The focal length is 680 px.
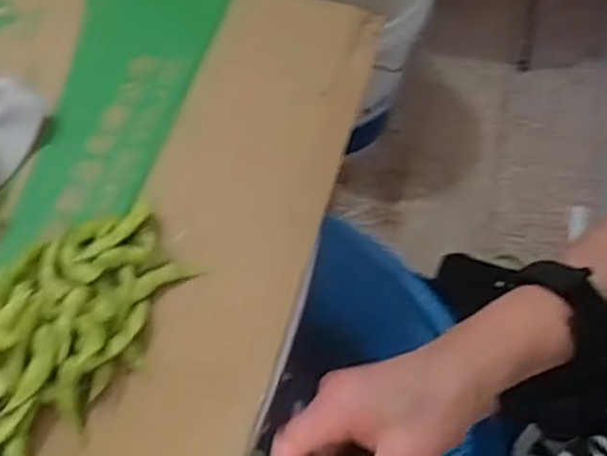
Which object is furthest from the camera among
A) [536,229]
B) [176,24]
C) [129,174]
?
[536,229]

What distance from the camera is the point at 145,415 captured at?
35.3 cm

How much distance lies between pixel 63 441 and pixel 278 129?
0.240 meters

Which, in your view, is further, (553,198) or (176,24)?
(553,198)

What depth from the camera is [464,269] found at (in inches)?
47.44

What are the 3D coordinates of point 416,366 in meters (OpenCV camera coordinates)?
(0.061, 0.076, 0.386)

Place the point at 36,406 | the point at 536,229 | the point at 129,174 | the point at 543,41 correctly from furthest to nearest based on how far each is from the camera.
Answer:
the point at 543,41, the point at 536,229, the point at 129,174, the point at 36,406

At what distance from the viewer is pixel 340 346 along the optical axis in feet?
2.052

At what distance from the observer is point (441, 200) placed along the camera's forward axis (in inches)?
52.63

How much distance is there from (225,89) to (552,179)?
1.043 metres

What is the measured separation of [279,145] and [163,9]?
144 millimetres

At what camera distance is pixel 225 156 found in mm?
452

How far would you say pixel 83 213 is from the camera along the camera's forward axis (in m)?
0.419

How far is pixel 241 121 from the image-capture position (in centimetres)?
46.1

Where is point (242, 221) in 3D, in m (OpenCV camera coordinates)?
(-0.040, -0.004, 0.437)

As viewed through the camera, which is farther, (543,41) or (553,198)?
(543,41)

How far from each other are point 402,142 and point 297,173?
969 mm

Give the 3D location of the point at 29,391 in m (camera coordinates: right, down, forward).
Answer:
(-0.142, 0.085, 0.341)

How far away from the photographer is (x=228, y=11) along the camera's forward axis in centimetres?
49.0

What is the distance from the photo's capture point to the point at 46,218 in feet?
1.356

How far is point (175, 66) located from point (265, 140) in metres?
0.087

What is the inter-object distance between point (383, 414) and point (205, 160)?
0.632 feet

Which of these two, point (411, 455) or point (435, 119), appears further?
point (435, 119)
